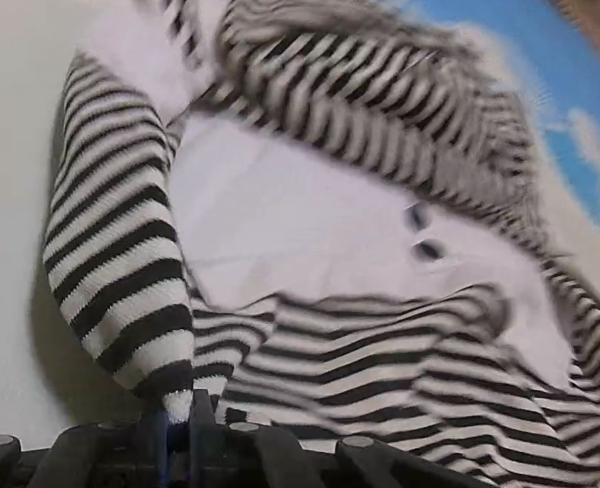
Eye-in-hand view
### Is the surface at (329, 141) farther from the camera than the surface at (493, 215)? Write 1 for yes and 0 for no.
0

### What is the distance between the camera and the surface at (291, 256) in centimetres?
Close to 32.6 centimetres.

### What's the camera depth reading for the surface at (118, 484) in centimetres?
It's about 9.0 centimetres away.

